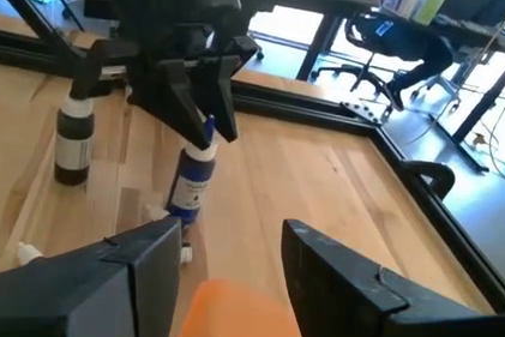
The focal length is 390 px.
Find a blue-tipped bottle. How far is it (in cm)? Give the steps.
Location: (193, 176)
Edge pixels: (178, 166), (211, 175)
Span in the image = sqrt((211 - 178)^2 + (175 - 166)^2) = 34 px
Real span ≈ 3.2 cm
Depth = focal length * real span / span in the image = 390 * 3.2 / 34 = 36.7 cm
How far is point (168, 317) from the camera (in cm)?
8.6
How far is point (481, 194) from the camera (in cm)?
233.7
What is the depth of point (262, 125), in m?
0.597
